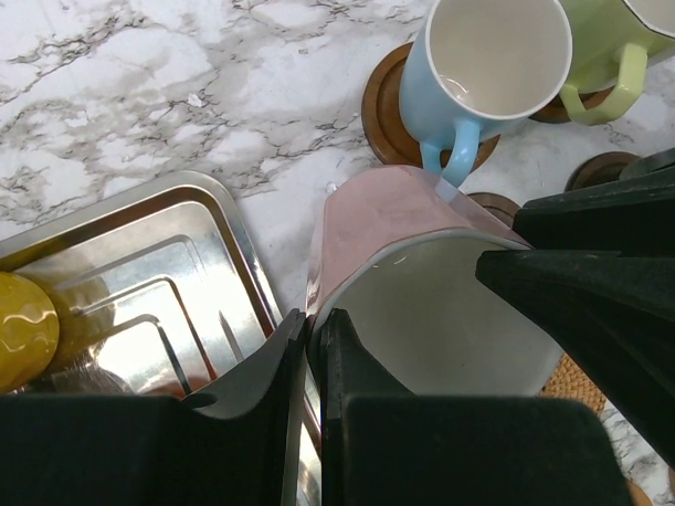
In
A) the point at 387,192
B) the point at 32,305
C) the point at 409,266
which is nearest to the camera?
the point at 387,192

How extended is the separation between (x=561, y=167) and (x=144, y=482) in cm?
38.4

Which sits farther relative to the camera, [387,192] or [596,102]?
[596,102]

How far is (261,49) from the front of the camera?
332 millimetres

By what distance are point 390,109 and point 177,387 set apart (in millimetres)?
259

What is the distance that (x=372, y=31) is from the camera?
0.340 m

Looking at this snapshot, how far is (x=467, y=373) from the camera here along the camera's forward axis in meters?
0.163

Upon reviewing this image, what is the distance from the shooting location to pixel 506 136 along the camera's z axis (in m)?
0.346

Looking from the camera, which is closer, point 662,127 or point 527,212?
point 527,212

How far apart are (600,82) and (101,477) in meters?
0.350

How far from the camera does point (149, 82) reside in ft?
1.061

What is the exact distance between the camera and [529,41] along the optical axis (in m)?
0.257

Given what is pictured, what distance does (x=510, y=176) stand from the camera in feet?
1.132

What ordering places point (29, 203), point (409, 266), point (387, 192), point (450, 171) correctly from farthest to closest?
point (29, 203)
point (450, 171)
point (409, 266)
point (387, 192)

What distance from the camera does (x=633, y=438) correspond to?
13.56 inches

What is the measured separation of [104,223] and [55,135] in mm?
76

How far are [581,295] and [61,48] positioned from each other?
1.232 feet

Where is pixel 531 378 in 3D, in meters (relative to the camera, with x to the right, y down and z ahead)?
(0.066, 0.043, 0.145)

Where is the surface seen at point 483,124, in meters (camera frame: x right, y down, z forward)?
(0.079, -0.069, 0.234)

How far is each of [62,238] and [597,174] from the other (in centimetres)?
40.9

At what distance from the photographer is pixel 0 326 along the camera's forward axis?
0.792 feet

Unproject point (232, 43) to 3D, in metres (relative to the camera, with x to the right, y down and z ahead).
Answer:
(-0.080, -0.159, 0.330)

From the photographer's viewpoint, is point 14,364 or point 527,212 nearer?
point 527,212
